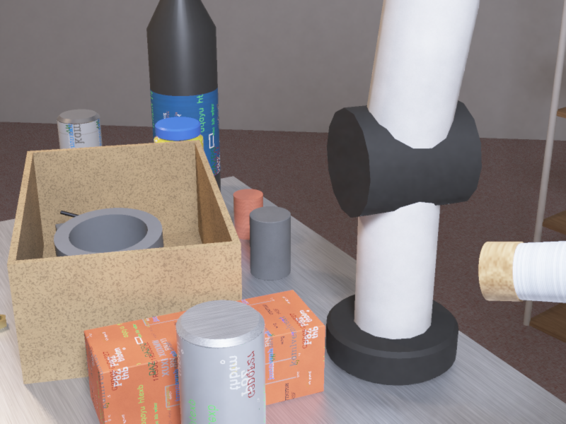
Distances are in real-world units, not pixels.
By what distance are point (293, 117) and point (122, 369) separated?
3.276 meters

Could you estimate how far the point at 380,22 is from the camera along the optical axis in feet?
2.223

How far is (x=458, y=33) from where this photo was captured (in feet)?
2.121

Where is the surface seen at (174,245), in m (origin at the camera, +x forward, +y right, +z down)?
(1.035, -0.131, 0.040)

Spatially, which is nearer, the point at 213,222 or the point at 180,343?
the point at 180,343

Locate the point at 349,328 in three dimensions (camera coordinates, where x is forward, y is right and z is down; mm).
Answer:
(795, 62, 108)

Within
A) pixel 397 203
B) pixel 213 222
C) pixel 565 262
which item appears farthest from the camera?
pixel 213 222

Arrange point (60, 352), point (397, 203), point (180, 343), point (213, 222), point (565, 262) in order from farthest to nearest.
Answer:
1. point (213, 222)
2. point (60, 352)
3. point (397, 203)
4. point (180, 343)
5. point (565, 262)

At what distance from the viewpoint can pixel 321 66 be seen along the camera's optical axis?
12.452ft

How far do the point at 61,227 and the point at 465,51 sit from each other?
0.427 m

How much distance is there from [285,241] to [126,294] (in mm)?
237

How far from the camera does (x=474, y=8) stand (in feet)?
2.111

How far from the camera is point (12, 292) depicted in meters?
0.738

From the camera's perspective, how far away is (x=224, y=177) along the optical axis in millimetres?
3387

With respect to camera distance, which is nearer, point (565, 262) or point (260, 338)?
point (565, 262)

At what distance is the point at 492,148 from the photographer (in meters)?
3.705

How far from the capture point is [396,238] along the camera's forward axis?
2.427 ft

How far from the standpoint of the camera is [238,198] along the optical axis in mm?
1042

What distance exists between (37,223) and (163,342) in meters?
0.335

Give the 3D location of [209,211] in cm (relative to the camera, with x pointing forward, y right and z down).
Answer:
(93.0, -7.9, 0.0)

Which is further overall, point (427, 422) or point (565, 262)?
point (427, 422)

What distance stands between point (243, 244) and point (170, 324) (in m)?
0.316

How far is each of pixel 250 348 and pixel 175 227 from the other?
0.464 m
